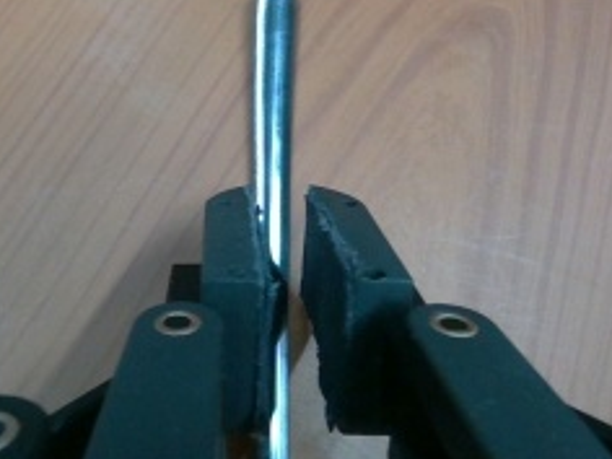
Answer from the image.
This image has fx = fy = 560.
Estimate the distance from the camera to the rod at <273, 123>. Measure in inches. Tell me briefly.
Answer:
I'd say 5 inches.
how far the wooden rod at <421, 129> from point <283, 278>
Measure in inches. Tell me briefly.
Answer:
No wooden rod in view, so I can't say.
